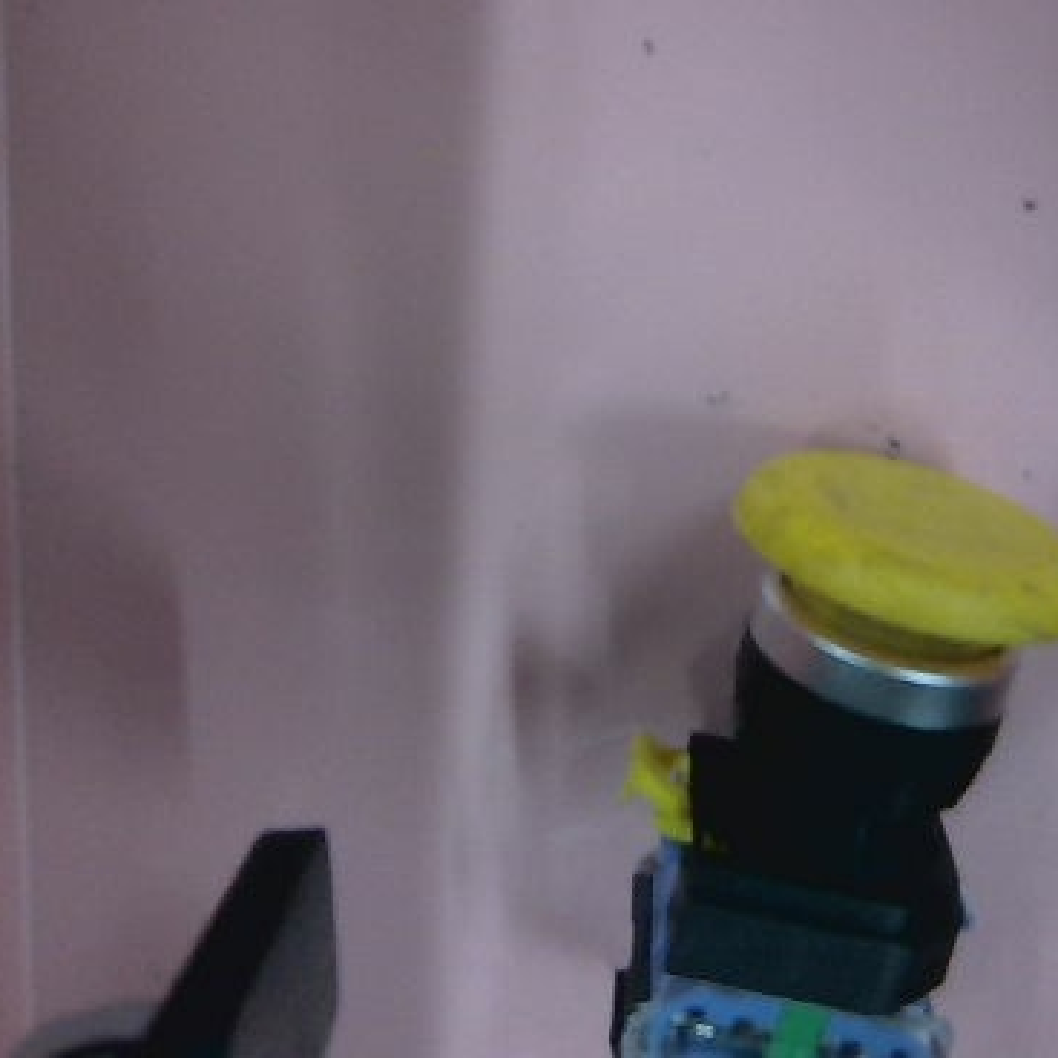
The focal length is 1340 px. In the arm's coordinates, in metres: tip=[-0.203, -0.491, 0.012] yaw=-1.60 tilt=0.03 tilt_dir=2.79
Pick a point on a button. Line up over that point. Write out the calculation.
Button: at (872, 711)
Where the gripper would land: (728, 853)
Gap right in the image ≈ 0.014 m
Gap up in the image ≈ 0.025 m
Image right, in the arm's axes = (cos(yaw), sin(yaw)) = (cos(-1.60), sin(-1.60)) = (-0.029, -1.000)
Image up, in the arm's axes = (-sin(yaw), cos(yaw)) = (1.000, -0.029)
Move = gap right × image right + gap up × image up = 0.014 × (-0.029, -1.000) + 0.025 × (1.000, -0.029) = (0.025, -0.015) m
Goal = tip + move = (-0.203, -0.491) + (0.025, -0.015) = (-0.178, -0.506) m
Length of the move = √(0.025² + (-0.015)²) = 0.029 m
Already lined up (within 0.02 m)? 0.029 ≥ 0.02, so no
